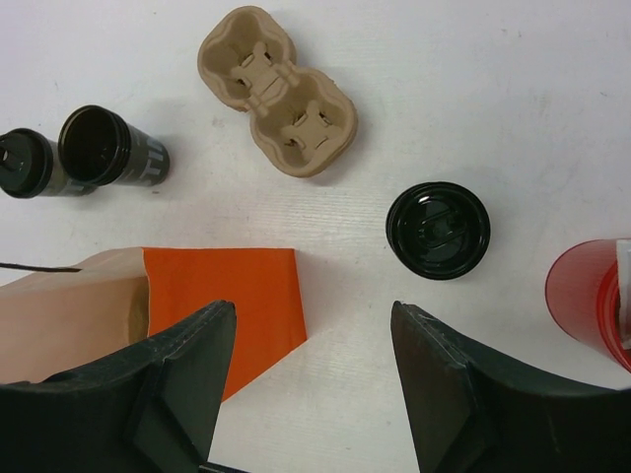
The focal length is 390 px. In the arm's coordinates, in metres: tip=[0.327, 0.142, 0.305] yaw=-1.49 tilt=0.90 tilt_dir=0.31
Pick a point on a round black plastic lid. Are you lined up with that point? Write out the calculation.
Round black plastic lid: pixel (437, 226)
Spot straight below the gripper: (384, 250)
Error right in the image ~ 0.055 m
Error up in the image ~ 0.027 m
Image right, in the arm's axes = (cos(yaw), sin(yaw)) = (cos(-1.49), sin(-1.49)) = (0.081, -0.997)
Image up, in the arm's axes = (-sin(yaw), cos(yaw)) = (0.997, 0.081)
Move = error right * image right + error up * image up = 0.055 * (0.081, -0.997) + 0.027 * (0.997, 0.081) = (0.031, -0.053) m
Target = tip + move = (0.327, 0.142) + (0.031, -0.053) = (0.358, 0.089) m
Distance to move = sqrt(0.031**2 + (-0.053)**2) = 0.061 m
Lined up (within 0.02 m)? 0.061 >= 0.02, so no
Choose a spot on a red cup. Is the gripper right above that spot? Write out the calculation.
Red cup: pixel (582, 285)
Spot straight below the gripper: (384, 250)
Error right in the image ~ 0.165 m
Error up in the image ~ -0.021 m
Image right, in the arm's axes = (cos(yaw), sin(yaw)) = (cos(-1.49), sin(-1.49)) = (0.081, -0.997)
Image up, in the arm's axes = (-sin(yaw), cos(yaw)) = (0.997, 0.081)
Move = error right * image right + error up * image up = 0.165 * (0.081, -0.997) + (-0.021) * (0.997, 0.081) = (-0.008, -0.166) m
Target = tip + move = (0.327, 0.142) + (-0.008, -0.166) = (0.319, -0.024) m
Distance to move = sqrt((-0.008)**2 + (-0.166)**2) = 0.166 m
Lined up (within 0.02 m)? 0.166 >= 0.02, so no
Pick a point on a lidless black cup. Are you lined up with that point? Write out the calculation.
Lidless black cup: pixel (104, 152)
Spot straight below the gripper: (384, 250)
Error right in the image ~ -0.313 m
Error up in the image ~ 0.114 m
Image right, in the arm's axes = (cos(yaw), sin(yaw)) = (cos(-1.49), sin(-1.49)) = (0.081, -0.997)
Image up, in the arm's axes = (-sin(yaw), cos(yaw)) = (0.997, 0.081)
Move = error right * image right + error up * image up = -0.313 * (0.081, -0.997) + 0.114 * (0.997, 0.081) = (0.088, 0.321) m
Target = tip + move = (0.327, 0.142) + (0.088, 0.321) = (0.415, 0.463) m
Distance to move = sqrt(0.088**2 + 0.321**2) = 0.333 m
Lined up (within 0.02 m)? 0.333 >= 0.02, so no
